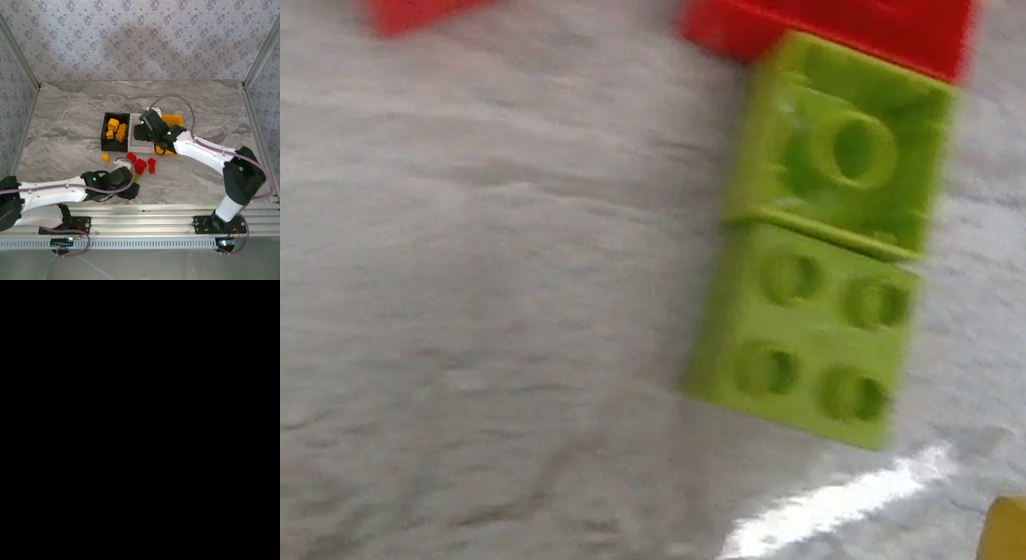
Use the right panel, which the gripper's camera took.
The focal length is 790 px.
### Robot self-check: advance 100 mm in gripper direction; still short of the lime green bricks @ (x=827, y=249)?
No.

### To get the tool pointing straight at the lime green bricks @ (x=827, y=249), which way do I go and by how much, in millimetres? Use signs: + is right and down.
[+37, -15]

